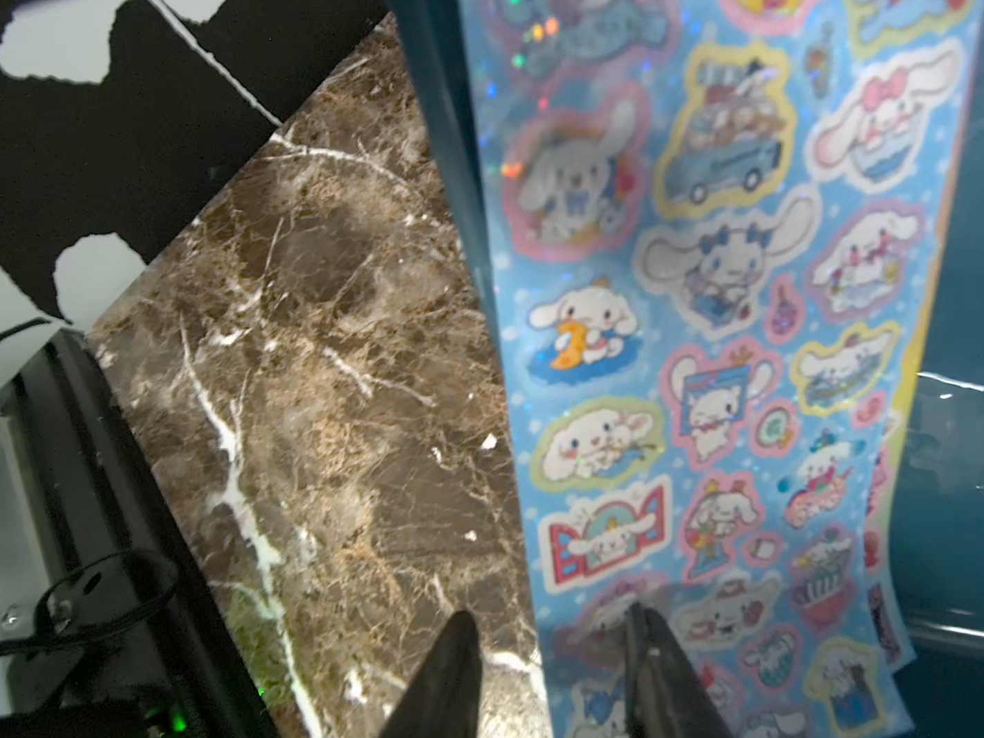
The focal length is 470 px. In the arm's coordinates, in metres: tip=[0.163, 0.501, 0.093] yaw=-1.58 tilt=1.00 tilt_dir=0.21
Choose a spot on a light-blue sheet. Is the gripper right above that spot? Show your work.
Light-blue sheet: at (718, 292)
Spot straight below the gripper: (550, 626)
Gap right in the picture ≈ 0.040 m
Gap up in the picture ≈ 0.043 m
Picture right, in the arm's axes = (cos(yaw), sin(yaw)) = (cos(-1.58), sin(-1.58)) = (-0.009, -1.000)
Picture up, in the arm's axes = (-sin(yaw), cos(yaw)) = (1.000, -0.009)
Move = gap right · picture right + gap up · picture up = 0.040 · (-0.009, -1.000) + 0.043 · (1.000, -0.009) = (0.043, -0.040) m
Goal = tip + move = (0.163, 0.501) + (0.043, -0.040) = (0.206, 0.461) m
Length of the move = √(0.043² + (-0.040)²) = 0.059 m
Lined up (within 0.02 m)? 0.059 ≥ 0.02, so no
